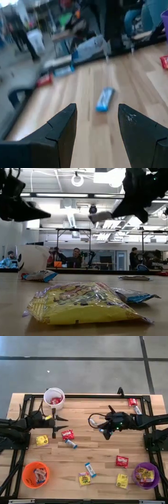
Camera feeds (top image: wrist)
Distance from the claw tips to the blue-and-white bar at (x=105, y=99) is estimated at 29.5 cm.
